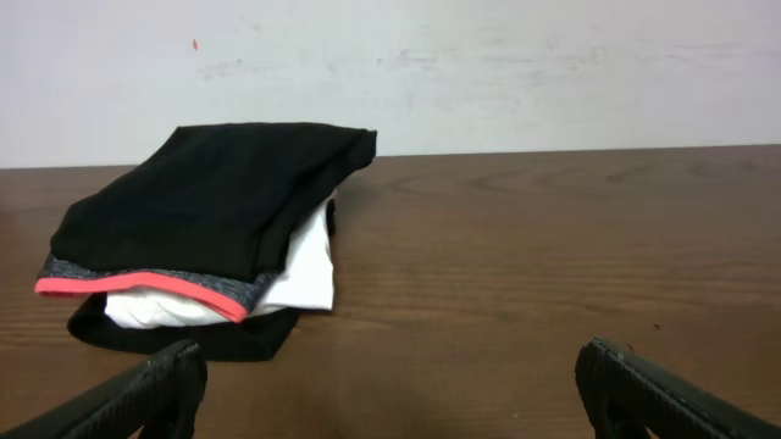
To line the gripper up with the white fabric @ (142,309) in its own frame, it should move 18.2 cm left and 11.1 cm down.
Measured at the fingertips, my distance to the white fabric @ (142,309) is 26.5 cm.
